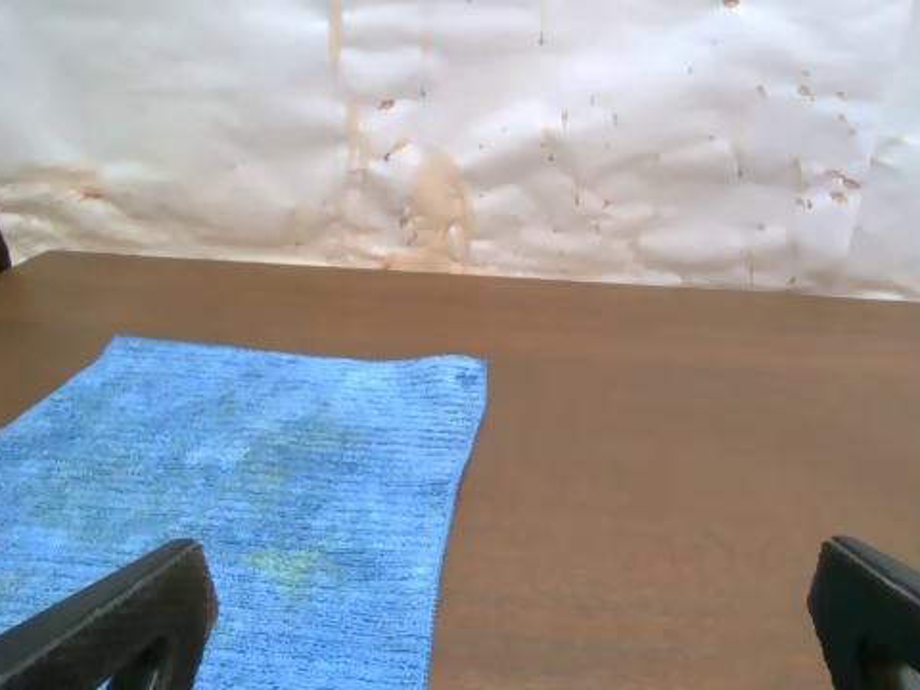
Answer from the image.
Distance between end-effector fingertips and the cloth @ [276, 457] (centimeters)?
I estimate 30.8 centimeters.
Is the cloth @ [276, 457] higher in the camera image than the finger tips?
Yes.
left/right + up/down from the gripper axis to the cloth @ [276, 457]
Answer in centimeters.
Move 14.8 centimeters to the left and 15.2 centimeters down.
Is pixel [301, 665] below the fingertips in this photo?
Yes.
